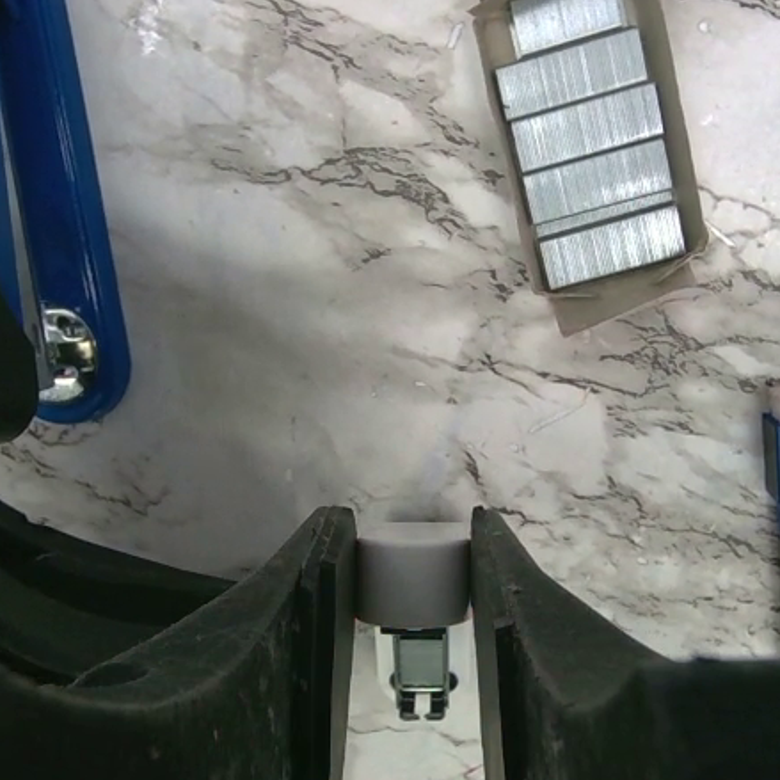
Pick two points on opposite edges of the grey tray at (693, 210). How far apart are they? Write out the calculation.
Real size ≈ 4.1 cm
Edge pixels: (513, 169), (687, 135)
Size in pixels = √((687 − 513)² + (169 − 135)²) = 177 px
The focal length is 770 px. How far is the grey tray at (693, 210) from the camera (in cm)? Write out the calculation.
Depth = focal length × real size / size in pixels = 770 × 4.1 / 177 = 17.8 cm
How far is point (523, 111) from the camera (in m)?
0.183
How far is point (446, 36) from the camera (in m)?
0.187
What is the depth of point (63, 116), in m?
0.192
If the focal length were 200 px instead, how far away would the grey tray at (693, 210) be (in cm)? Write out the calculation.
Depth = focal length × real size / size in pixels = 200 × 4.1 / 177 = 4.6 cm
